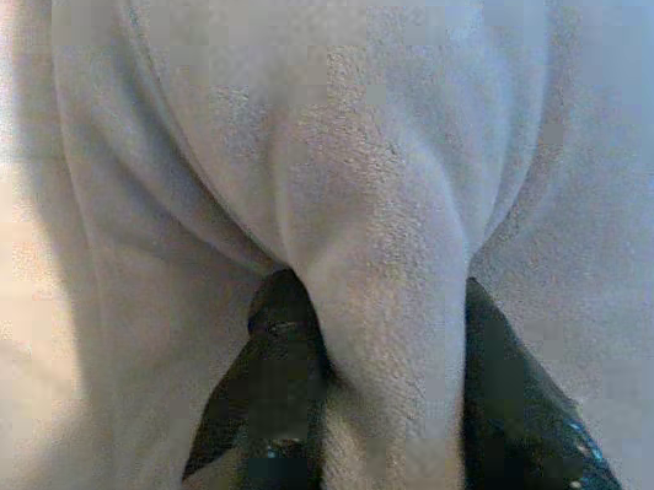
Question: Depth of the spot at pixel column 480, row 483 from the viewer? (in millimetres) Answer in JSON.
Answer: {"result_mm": 59}

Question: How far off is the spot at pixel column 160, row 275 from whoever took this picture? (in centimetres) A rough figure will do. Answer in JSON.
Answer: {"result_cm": 11}

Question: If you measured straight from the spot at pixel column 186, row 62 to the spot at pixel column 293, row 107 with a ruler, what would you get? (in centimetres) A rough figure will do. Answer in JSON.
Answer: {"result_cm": 2}

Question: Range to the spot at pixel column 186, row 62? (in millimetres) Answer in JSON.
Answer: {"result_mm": 75}

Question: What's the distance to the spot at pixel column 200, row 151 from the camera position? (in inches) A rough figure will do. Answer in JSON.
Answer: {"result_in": 3}

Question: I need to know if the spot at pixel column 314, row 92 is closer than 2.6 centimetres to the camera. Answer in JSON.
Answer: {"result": false}

